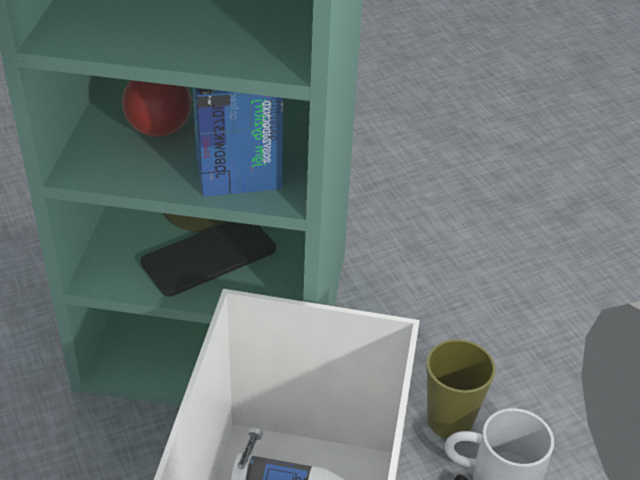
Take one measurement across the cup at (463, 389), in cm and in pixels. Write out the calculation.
True span ≈ 6.8 cm
Endpoints: (427, 389), (488, 389)
Span in the image = 488 − 427 = 61 px
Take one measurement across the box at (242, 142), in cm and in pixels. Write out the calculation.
True span ≈ 8.0 cm
Endpoints: (196, 142), (281, 142)
Span in the image = 281 − 196 = 85 px
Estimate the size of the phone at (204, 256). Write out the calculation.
True span ≈ 14.1 cm
Endpoints: (151, 278), (264, 233)
Span in the image = √((264 − 151)² + (278 − 233)²) = 122 px
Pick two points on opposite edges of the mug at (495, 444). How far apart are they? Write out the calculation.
True span ≈ 11.4 cm
Endpoints: (445, 444), (553, 444)
Span in the image = 553 − 445 = 108 px
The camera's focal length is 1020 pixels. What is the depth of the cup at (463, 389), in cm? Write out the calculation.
Distance from the camera = focal length × true span ÷ span in the image = 1020 × 6.8 ÷ 61 = 113.7 cm
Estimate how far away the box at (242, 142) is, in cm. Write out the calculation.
Distance from the camera = focal length × true span ÷ span in the image = 1020 × 8.0 ÷ 85 = 96.0 cm
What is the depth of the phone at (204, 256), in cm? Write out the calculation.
Distance from the camera = focal length × true span ÷ span in the image = 1020 × 14.1 ÷ 122 = 117.9 cm
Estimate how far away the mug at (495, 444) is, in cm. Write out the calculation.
Distance from the camera = focal length × true span ÷ span in the image = 1020 × 11.4 ÷ 108 = 107.7 cm
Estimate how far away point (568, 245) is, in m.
1.421
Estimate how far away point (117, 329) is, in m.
1.259
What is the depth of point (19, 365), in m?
1.230
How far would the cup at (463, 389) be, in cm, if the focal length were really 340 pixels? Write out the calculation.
Distance from the camera = focal length × true span ÷ span in the image = 340 × 6.8 ÷ 61 = 37.9 cm
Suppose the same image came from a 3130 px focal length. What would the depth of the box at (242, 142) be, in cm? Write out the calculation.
Distance from the camera = focal length × true span ÷ span in the image = 3130 × 8.0 ÷ 85 = 294.6 cm
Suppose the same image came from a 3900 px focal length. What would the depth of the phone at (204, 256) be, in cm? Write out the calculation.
Distance from the camera = focal length × true span ÷ span in the image = 3900 × 14.1 ÷ 122 = 450.7 cm
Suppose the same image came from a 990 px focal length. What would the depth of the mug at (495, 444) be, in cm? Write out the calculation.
Distance from the camera = focal length × true span ÷ span in the image = 990 × 11.4 ÷ 108 = 104.5 cm
